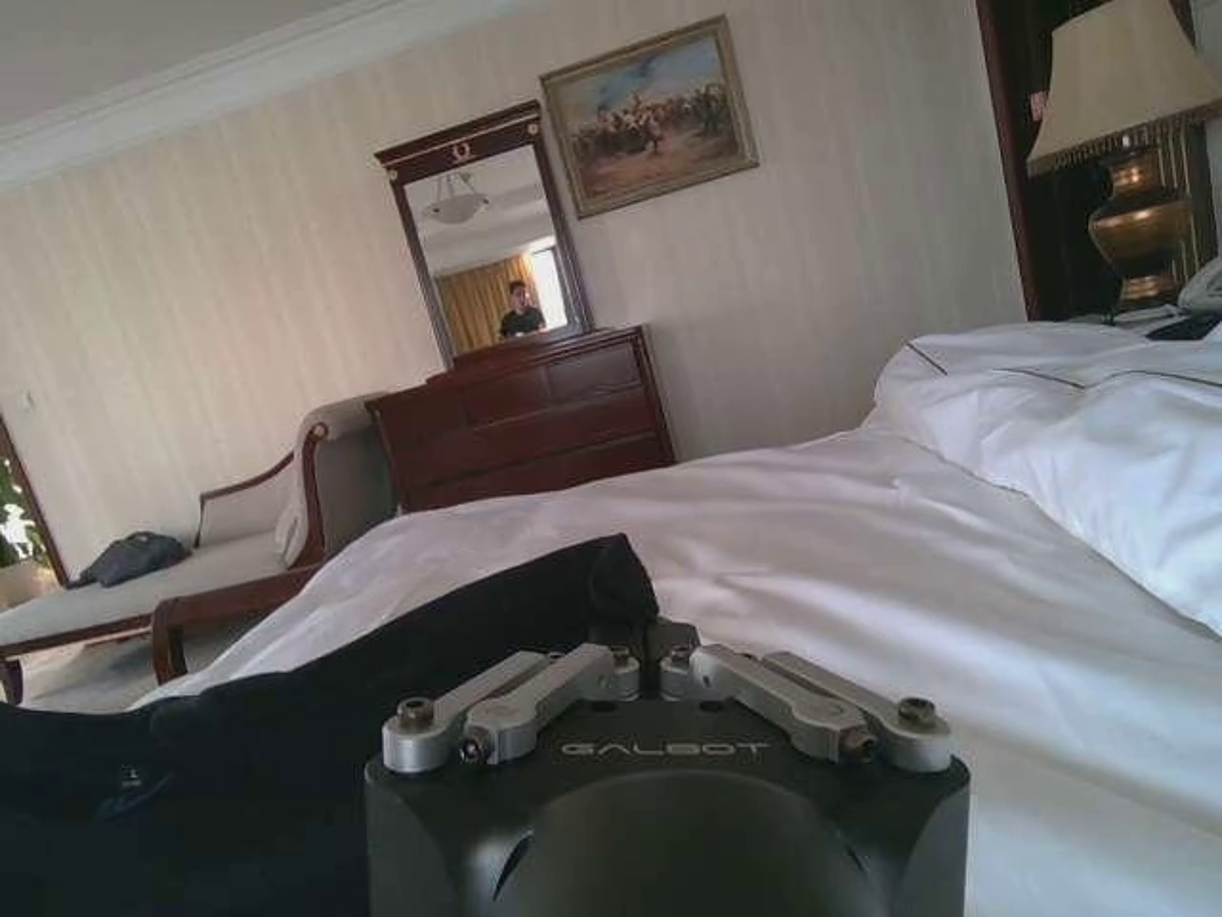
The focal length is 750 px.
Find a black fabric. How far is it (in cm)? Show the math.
Pixel: (146, 553)
Opposite edges: (81, 574), (176, 540)
Size in pixels = √((176 − 81)² + (574 − 540)²) = 101 px
Actual size ≈ 45.4 cm
Depth = focal length × actual size / size in pixels = 750 × 45.4 / 101 = 337.1 cm
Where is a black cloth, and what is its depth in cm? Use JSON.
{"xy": [516, 323], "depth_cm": 334.6}
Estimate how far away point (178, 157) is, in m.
3.384
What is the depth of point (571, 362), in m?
2.911
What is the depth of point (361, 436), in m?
3.090
